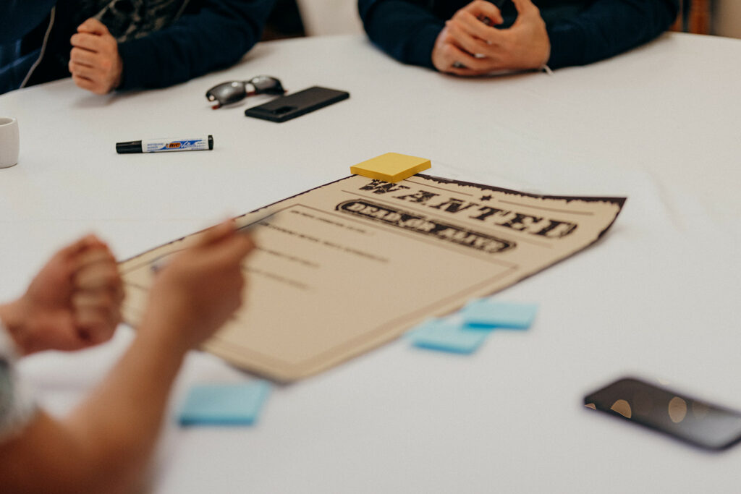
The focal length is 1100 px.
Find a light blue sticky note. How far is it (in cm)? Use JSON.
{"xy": [224, 403], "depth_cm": 96.7}
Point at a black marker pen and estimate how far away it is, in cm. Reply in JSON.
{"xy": [165, 145], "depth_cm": 146.5}
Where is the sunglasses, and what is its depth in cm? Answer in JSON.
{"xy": [243, 90], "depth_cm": 165.2}
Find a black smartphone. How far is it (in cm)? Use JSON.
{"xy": [297, 103], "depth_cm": 160.7}
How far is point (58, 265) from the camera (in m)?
1.02
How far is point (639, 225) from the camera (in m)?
1.17
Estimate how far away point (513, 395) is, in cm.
96.8
